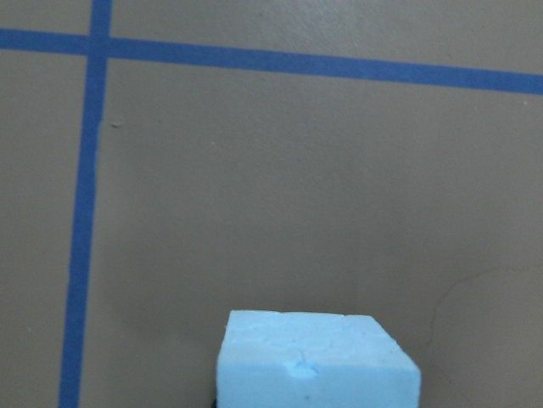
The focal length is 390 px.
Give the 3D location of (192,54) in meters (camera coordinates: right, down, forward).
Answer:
(-0.041, -0.076, 0.202)

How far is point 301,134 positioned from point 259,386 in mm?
128

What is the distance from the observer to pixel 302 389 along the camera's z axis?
116mm

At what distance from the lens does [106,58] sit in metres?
0.200

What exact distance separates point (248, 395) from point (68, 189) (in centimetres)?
14.5

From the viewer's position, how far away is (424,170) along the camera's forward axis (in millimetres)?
205

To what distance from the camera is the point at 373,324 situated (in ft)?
0.511

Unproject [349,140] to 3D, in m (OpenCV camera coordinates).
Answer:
(0.041, -0.032, 0.205)

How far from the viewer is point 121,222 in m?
0.201

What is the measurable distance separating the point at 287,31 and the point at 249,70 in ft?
0.094

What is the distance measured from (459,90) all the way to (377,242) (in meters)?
0.091

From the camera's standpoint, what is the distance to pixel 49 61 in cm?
20.0

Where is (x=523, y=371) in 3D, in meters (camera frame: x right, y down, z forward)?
(0.132, 0.088, 0.203)

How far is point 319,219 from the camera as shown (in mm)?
204

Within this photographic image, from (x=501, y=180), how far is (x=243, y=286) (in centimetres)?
14.6

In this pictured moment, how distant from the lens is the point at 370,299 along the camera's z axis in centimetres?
20.3

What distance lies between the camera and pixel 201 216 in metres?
0.202

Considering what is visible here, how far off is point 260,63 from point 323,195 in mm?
76
